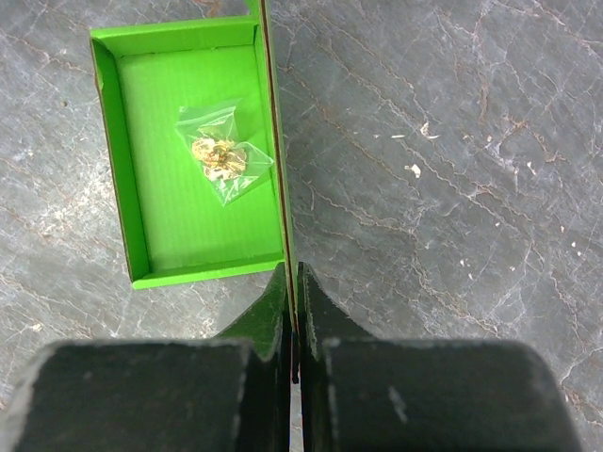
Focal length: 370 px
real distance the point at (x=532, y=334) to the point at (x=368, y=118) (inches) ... 6.9
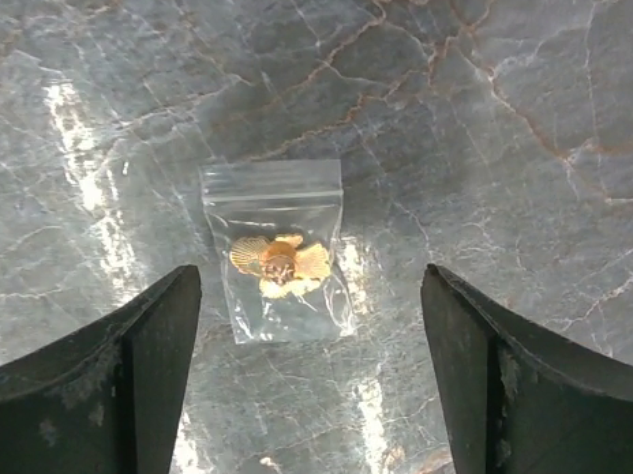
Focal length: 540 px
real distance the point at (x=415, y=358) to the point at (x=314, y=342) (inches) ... 1.4
